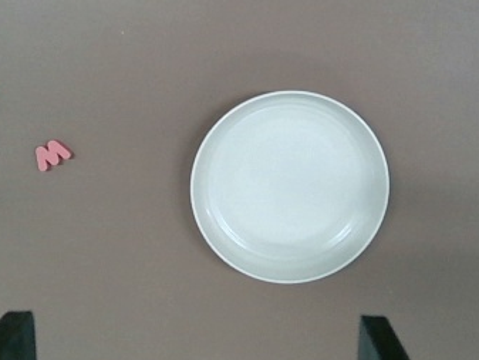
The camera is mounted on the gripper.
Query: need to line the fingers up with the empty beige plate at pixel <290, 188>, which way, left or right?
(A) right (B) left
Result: (A) right
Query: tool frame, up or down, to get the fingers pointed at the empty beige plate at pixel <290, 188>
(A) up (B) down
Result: (B) down
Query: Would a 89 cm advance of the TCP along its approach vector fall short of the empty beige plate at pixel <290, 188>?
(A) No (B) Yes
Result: (A) No
